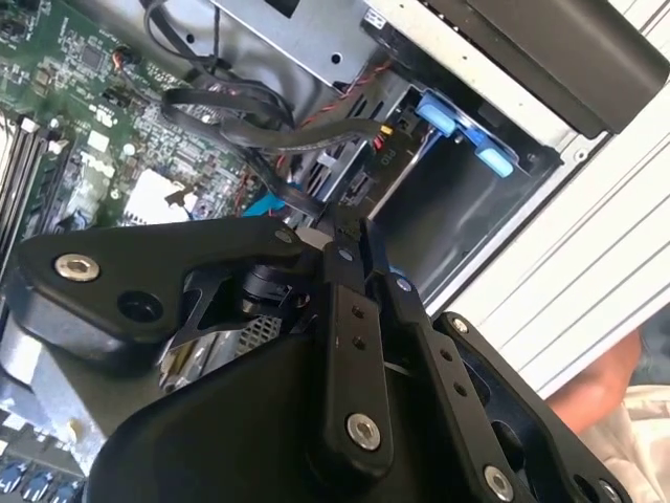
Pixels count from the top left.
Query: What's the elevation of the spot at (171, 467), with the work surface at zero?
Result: Roughly 287 millimeters
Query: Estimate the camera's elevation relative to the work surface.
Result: Roughly 322 millimeters
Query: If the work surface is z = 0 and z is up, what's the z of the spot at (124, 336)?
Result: Roughly 270 millimeters
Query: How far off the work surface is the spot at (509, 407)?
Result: Roughly 255 millimeters
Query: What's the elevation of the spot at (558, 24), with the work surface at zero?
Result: Roughly 163 millimeters
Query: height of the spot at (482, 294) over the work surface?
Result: Roughly 0 millimeters
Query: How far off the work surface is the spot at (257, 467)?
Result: Roughly 284 millimeters
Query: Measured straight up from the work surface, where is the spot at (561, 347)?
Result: Roughly 0 millimeters
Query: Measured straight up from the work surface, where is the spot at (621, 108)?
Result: Roughly 166 millimeters
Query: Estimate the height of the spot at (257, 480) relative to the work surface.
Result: Roughly 285 millimeters
